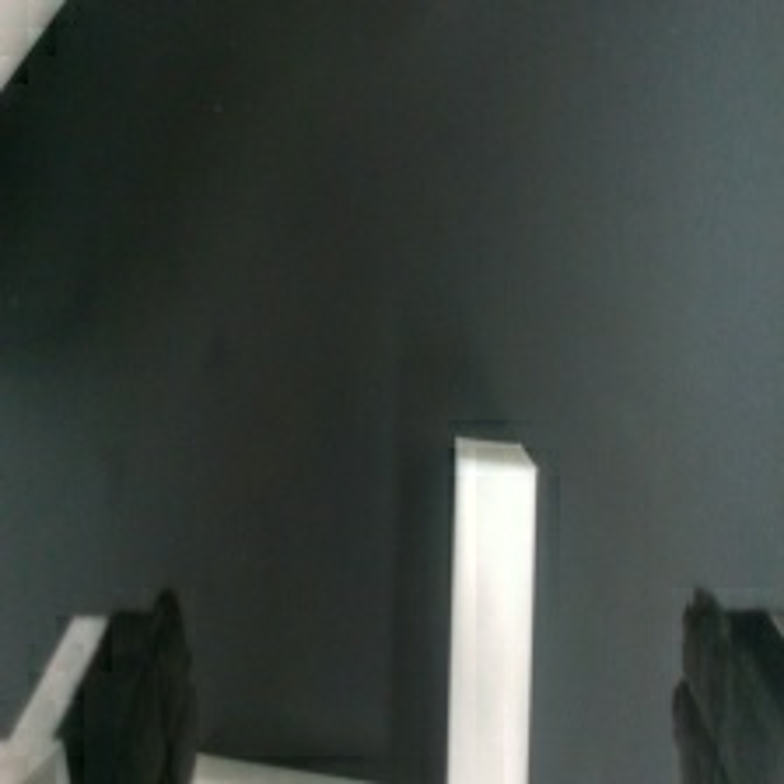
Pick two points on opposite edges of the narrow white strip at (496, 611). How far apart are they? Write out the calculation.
Physical size ≈ 2.1 cm
Edges: (454, 610), (531, 612)
Apparent size = √((531 - 454)² + (612 - 610)²) = 77 px
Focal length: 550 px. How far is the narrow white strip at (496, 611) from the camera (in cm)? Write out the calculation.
Distance = focal length × physical size / apparent size = 550 × 2.1 / 77 = 15.0 cm
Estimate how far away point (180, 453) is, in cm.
18.6
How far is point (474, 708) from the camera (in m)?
0.15
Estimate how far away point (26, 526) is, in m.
0.19
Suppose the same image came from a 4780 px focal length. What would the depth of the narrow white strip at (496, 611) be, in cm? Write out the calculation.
Distance = focal length × physical size / apparent size = 4780 × 2.1 / 77 = 130.4 cm
